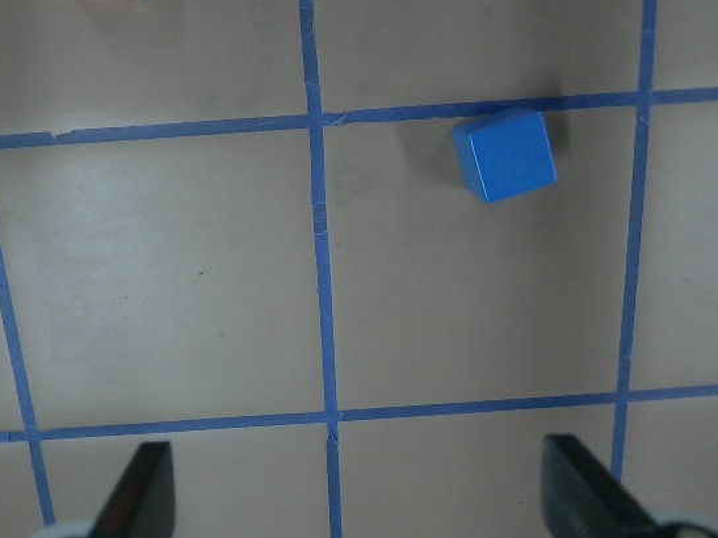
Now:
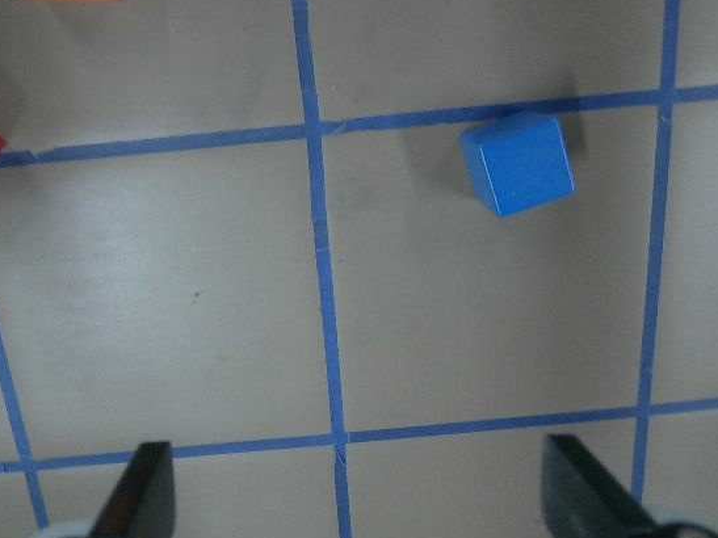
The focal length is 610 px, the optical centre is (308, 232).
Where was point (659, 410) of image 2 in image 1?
[637, 396]
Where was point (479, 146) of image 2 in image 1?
[469, 136]
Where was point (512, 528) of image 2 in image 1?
[495, 510]
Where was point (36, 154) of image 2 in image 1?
[55, 135]
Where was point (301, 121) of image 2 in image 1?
[304, 111]
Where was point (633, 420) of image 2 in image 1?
[612, 406]
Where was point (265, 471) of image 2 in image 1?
[260, 447]
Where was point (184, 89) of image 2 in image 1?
[196, 78]
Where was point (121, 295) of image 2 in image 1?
[129, 272]
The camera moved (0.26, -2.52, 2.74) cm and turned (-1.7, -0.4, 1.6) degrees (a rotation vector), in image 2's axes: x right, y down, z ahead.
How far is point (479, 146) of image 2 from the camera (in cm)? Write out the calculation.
In image 1: (469, 136)
Lens distortion: small
Without the rotation = (469, 136) rotated by (1.7, 0.4, -1.6) degrees = (471, 113)
Disparity in y = 113 - 146 = -33 px
Pixels from centre = 113 - 232 = -119 px
Depth = (focal length * move down - pixels from centre * move ahead) / disparity = (610 * (-2.52) - (-119) * 2.74) / (-33) = (-1537.2 - (-326.06)) / (-33) = -1211.14 / (-33) = 36.7 cm
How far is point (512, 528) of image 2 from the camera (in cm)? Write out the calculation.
In image 1: (495, 510)
Lens distortion: small
Without the rotation = (495, 510) rotated by (1.7, 0.4, -1.6) degrees = (505, 484)
Disparity in y = 484 - 528 = -44 px
Pixels from centre = 484 - 232 = 252 px
Depth = (focal length * move down - pixels from centre * move ahead) / disparity = (610 * (-2.52) - 252 * 2.74) / (-44) = (-1537.2 - 690.48) / (-44) = -2227.68 / (-44) = 50.6 cm
